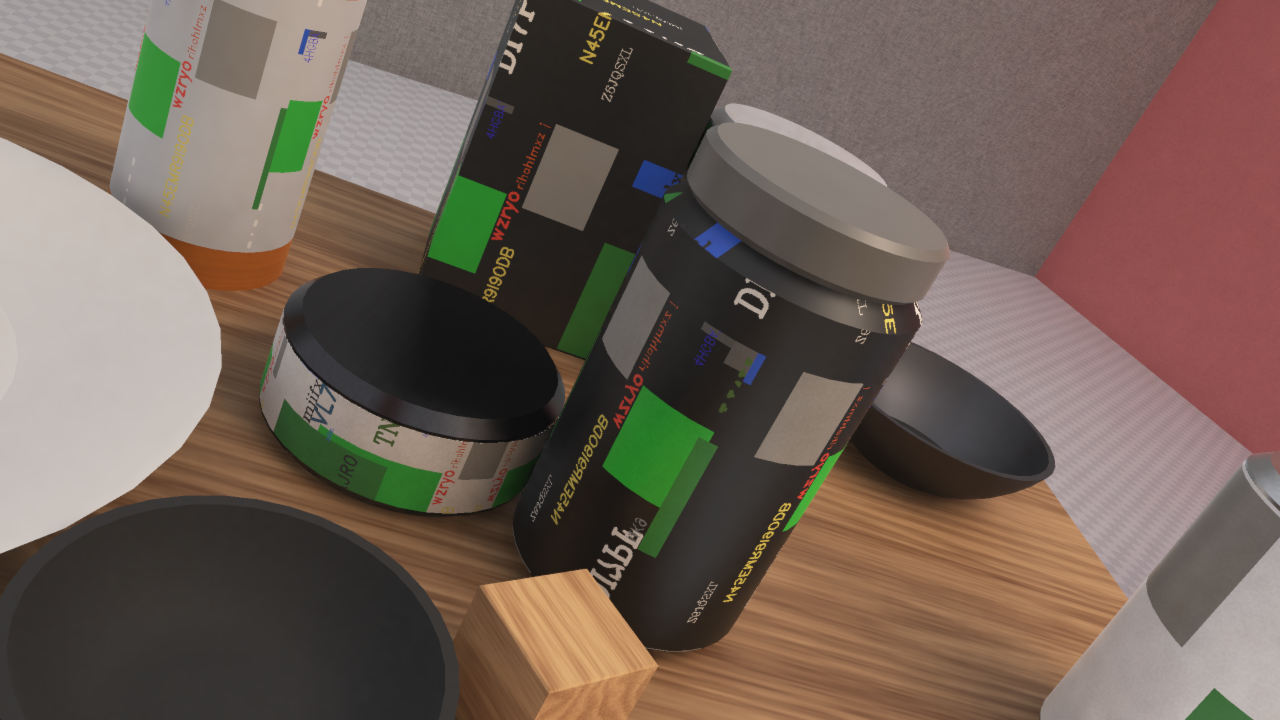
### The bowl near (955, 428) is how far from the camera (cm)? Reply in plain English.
About 49.0 centimeters.

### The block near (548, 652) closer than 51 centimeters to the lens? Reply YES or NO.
YES

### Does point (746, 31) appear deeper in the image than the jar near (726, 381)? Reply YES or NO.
YES

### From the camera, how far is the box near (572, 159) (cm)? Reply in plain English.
About 37.5 centimeters.

